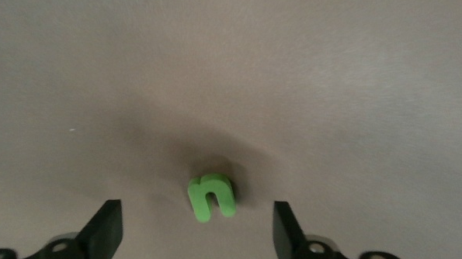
**Question:** Tell me which way, left or right, the TCP should go for the small green letter.
**Answer:** right

